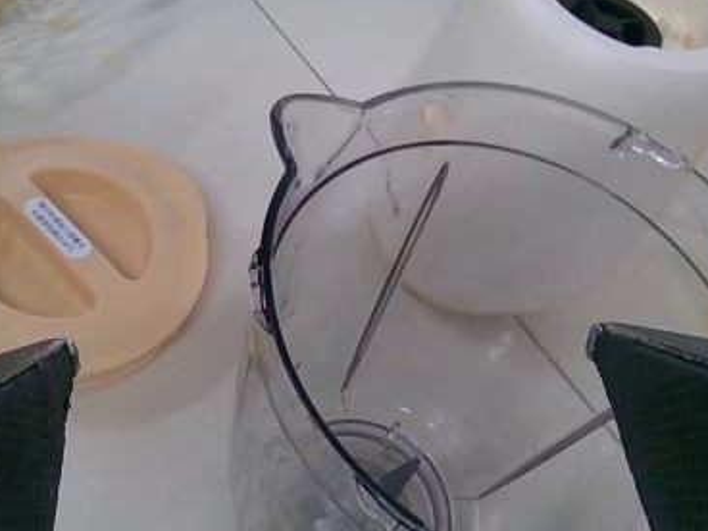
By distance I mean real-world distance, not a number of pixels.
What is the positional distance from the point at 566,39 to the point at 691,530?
23.6 cm

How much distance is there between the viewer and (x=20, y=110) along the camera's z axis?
0.381 meters

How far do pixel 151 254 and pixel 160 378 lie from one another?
0.189 ft

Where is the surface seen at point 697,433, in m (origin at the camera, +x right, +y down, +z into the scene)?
(0.035, 0.018, 0.082)

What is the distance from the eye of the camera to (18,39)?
410mm

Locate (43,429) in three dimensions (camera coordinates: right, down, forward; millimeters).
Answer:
(-36, 19, 83)

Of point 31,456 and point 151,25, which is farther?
point 151,25

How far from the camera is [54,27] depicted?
0.422 metres

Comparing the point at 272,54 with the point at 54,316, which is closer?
the point at 54,316

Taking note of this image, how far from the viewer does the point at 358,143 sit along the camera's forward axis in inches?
7.92

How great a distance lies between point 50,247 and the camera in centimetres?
31.7

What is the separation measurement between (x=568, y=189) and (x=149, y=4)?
1.074 feet

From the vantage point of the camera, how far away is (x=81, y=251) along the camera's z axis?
32.1cm

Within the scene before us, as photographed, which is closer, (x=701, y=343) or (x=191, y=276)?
(x=701, y=343)

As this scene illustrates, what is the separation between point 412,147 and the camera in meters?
0.213

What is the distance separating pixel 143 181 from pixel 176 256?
0.150 ft

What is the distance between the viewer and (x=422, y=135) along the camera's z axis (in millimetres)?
210
